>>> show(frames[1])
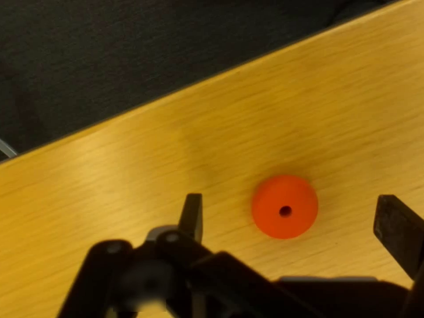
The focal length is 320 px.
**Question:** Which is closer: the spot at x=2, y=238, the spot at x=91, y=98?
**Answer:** the spot at x=2, y=238

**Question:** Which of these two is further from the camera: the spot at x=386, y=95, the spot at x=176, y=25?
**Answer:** the spot at x=176, y=25

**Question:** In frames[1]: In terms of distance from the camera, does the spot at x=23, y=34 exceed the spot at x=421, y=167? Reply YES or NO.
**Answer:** YES

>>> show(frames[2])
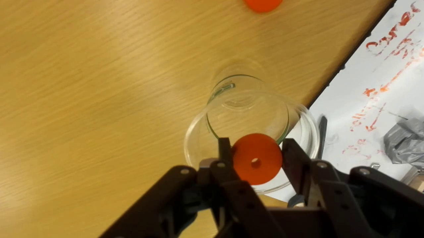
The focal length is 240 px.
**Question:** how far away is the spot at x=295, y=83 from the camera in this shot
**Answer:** 25.8 cm

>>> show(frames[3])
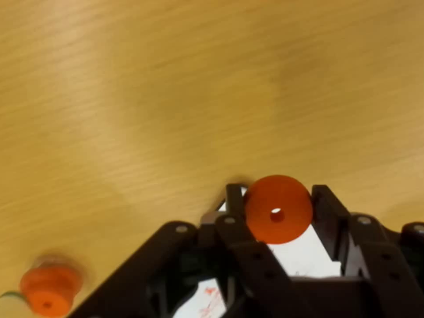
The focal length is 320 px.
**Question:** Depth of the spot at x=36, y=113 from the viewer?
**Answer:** 22.4 cm

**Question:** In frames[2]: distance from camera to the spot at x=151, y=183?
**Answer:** 34.1 cm

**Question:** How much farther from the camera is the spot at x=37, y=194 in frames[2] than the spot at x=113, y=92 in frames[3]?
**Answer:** 14.2 cm

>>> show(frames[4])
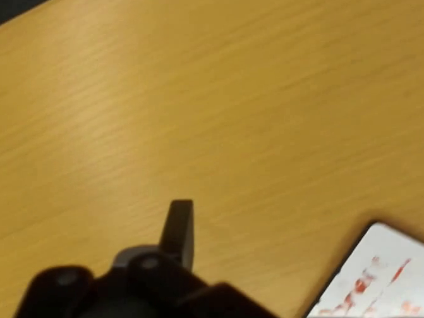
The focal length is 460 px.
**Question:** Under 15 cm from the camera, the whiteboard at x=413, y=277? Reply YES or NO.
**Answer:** NO

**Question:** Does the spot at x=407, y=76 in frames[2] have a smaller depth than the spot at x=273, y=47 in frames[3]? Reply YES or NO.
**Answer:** NO

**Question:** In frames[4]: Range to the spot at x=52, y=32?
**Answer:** 28.2 cm

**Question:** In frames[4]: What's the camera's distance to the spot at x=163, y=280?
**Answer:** 10.8 cm

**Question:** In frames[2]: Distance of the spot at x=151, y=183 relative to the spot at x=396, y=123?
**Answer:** 31.2 cm

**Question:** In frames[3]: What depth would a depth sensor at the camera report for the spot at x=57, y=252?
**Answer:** 28.9 cm

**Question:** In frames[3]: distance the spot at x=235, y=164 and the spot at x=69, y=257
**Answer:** 17.4 cm

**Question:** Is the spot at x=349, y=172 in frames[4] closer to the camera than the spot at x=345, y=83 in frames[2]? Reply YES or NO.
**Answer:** NO

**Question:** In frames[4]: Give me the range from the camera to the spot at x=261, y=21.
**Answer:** 26.6 cm

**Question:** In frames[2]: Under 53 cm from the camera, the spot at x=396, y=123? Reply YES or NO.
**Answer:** YES

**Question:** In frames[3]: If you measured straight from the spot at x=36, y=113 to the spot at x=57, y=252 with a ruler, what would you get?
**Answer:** 13.2 cm

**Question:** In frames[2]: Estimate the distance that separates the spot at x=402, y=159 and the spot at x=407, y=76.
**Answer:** 10.8 cm

